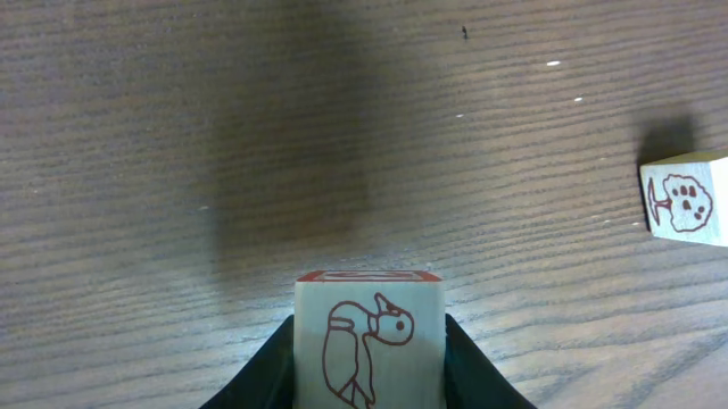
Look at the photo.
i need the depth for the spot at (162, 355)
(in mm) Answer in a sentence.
The spot at (162, 355) sits 133 mm from the camera.

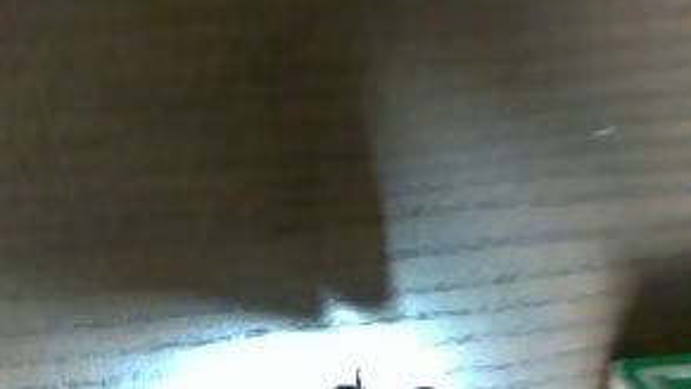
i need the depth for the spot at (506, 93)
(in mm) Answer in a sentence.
The spot at (506, 93) sits 102 mm from the camera.

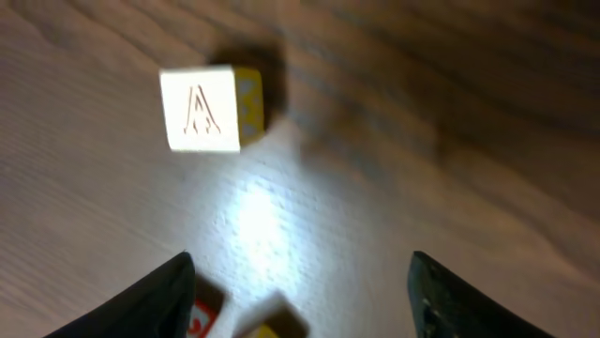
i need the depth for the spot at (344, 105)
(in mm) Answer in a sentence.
The spot at (344, 105) sits 130 mm from the camera.

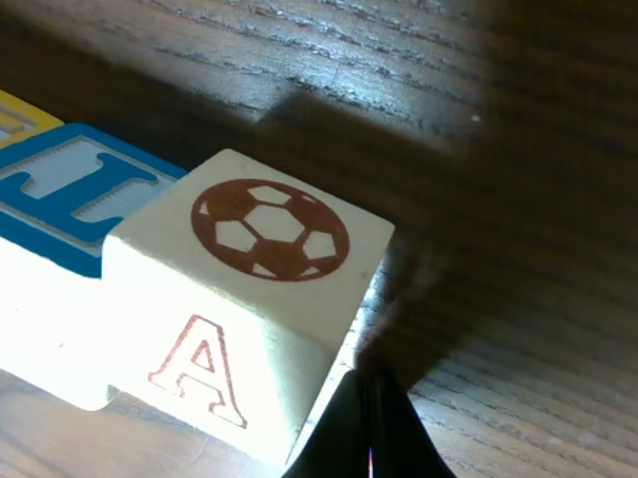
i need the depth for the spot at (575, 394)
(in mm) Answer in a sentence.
The spot at (575, 394) sits 79 mm from the camera.

